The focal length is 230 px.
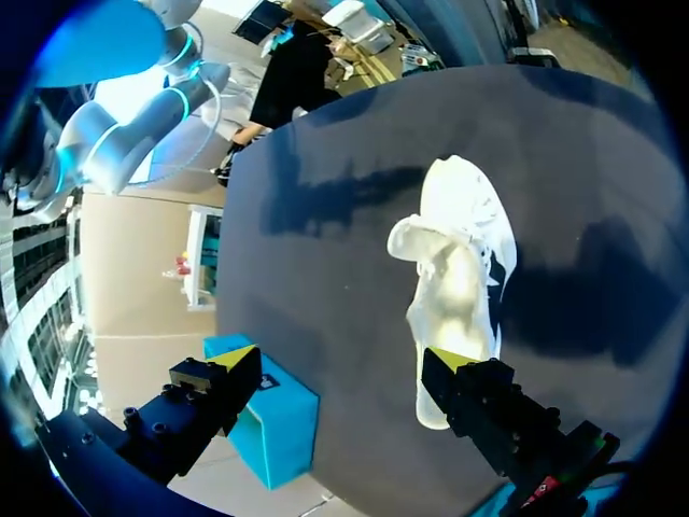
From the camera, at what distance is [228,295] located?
73.7 cm

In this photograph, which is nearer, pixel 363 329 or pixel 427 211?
pixel 427 211

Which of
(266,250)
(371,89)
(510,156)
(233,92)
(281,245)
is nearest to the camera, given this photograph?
(510,156)

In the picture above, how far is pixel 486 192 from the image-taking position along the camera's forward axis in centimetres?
18.7

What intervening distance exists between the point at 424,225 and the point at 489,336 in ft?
0.397

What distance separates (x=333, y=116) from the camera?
42.0 cm

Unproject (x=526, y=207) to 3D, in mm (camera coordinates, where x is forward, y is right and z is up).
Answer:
(199, 220, 67)

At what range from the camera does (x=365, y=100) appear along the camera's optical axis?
36.2 centimetres

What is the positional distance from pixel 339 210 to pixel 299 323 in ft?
0.798

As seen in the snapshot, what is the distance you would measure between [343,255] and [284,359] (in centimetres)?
29.9

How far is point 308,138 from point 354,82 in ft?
4.957

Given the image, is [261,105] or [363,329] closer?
[363,329]

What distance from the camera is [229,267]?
2.424ft

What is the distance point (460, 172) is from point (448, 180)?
0.053 ft

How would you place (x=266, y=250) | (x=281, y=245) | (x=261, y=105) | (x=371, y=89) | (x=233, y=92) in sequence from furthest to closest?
(x=233, y=92)
(x=261, y=105)
(x=266, y=250)
(x=281, y=245)
(x=371, y=89)

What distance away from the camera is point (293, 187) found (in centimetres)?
49.6

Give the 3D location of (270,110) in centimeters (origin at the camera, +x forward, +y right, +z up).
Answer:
(67.4, -26.6, 56.7)

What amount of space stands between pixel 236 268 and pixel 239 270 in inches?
1.14

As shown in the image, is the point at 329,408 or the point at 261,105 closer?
the point at 329,408

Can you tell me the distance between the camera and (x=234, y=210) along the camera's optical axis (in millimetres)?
741

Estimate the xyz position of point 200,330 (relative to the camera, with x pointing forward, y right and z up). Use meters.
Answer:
(2.204, -1.652, -0.773)

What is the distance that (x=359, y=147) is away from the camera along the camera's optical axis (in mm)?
372

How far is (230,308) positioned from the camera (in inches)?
28.40
